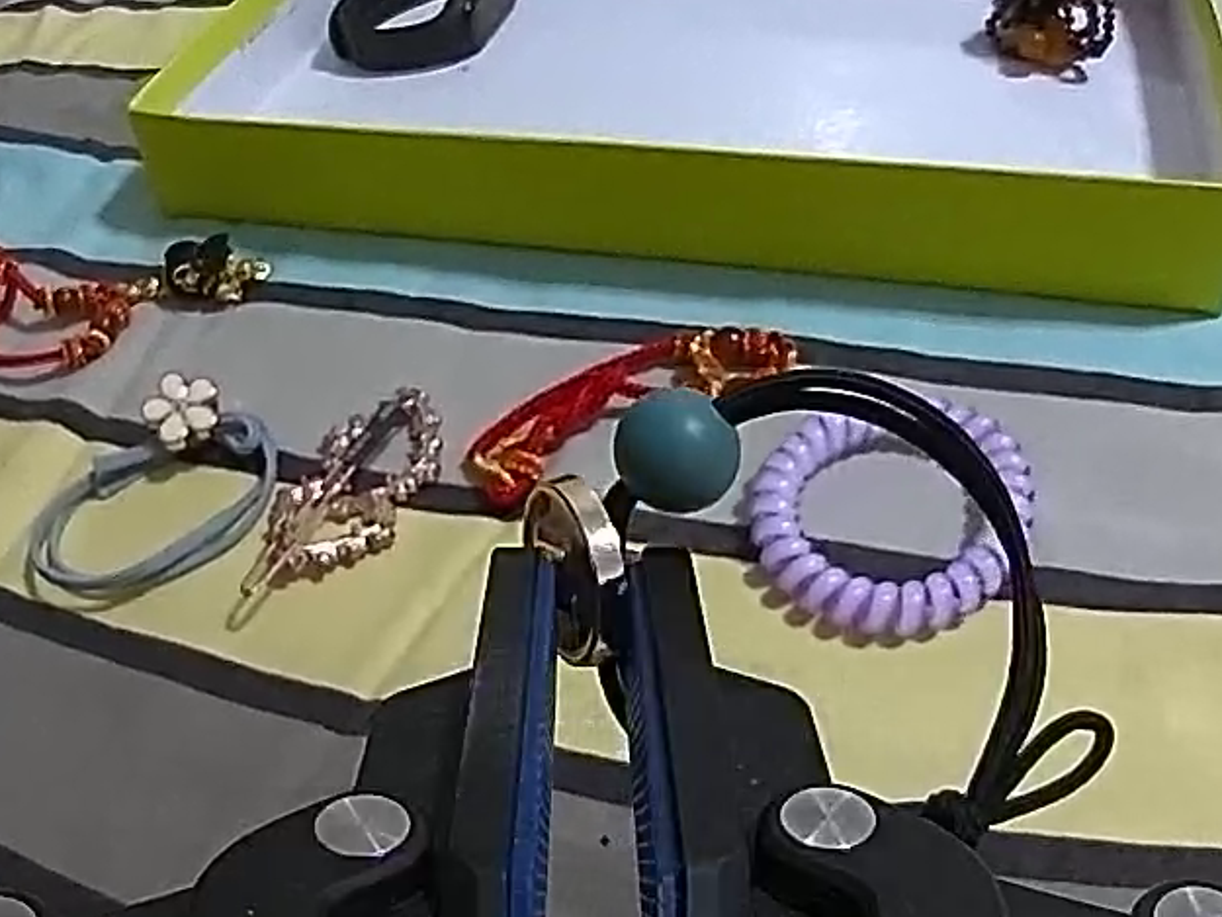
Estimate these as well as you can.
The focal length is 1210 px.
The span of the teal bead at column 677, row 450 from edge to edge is 1.3 cm.
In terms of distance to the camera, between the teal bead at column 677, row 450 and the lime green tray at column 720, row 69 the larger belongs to the lime green tray.
